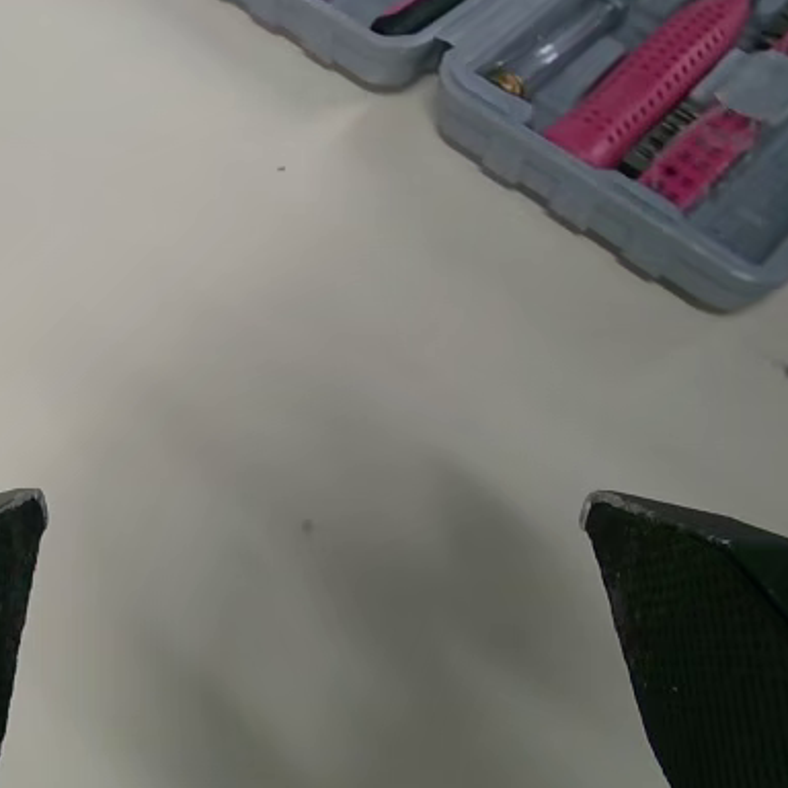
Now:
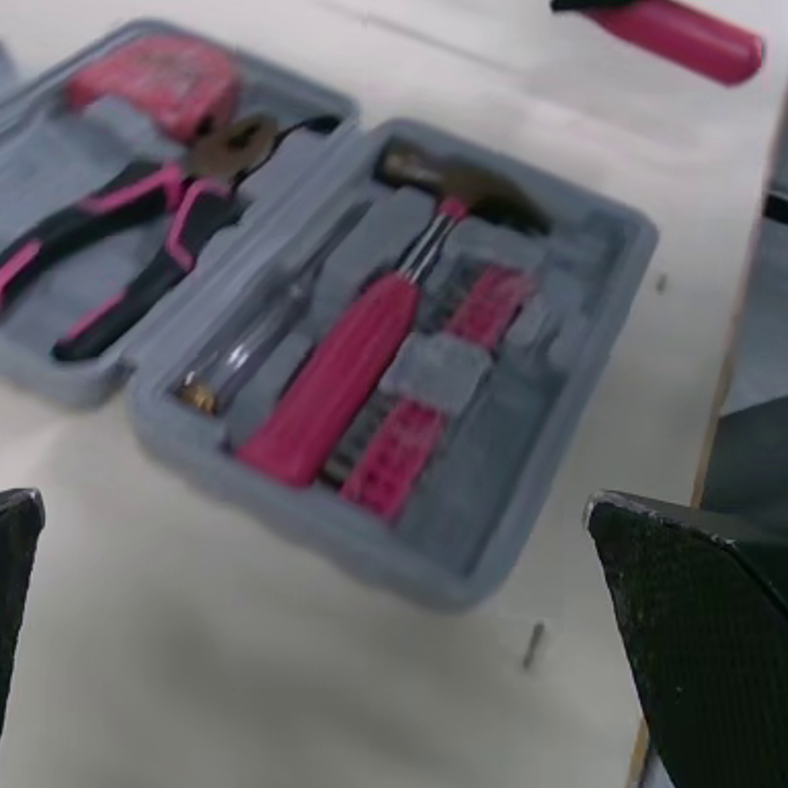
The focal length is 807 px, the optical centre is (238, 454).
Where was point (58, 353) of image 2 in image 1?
[377, 28]
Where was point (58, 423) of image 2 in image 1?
[363, 101]
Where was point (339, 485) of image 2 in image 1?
[638, 173]
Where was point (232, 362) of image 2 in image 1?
[541, 57]
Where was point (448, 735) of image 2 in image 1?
[704, 404]
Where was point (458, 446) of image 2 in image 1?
[763, 162]
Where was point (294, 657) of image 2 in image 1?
[567, 317]
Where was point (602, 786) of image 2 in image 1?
out of view
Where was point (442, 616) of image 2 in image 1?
[716, 309]
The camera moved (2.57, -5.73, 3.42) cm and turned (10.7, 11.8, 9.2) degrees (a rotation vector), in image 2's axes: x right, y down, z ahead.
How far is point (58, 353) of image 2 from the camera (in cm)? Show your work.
Same point in image 1: (377, 28)
Lens distortion: small
With the camera's turn undone = (377, 28) rotated by (-10.7, -11.8, -9.2) degrees = (153, 205)
Disparity in y = 205 - 353 = -148 px
Pixels from centre = 205 - 454 = -249 px
Depth = (focal length · move down - pixels from centre · move ahead) / disparity = (807 · (-5.73) - (-249) · 3.42) / (-148) = (-4624.11 - (-851.58)) / (-148) = -3772.53 / (-148) = 25.5 cm
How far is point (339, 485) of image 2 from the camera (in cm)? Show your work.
Same point in image 1: (638, 173)
Lens distortion: small
With the camera's turn undone = (638, 173) rotated by (-10.7, -11.8, -9.2) degrees = (402, 306)
Disparity in y = 306 - 485 = -179 px
Pixels from centre = 306 - 454 = -148 px
Depth = (focal length · move down - pixels from centre · move ahead) / disparity = (807 · (-5.73) - (-148) · 3.42) / (-179) = (-4624.11 - (-506.16)) / (-179) = -4117.95 / (-179) = 23.0 cm
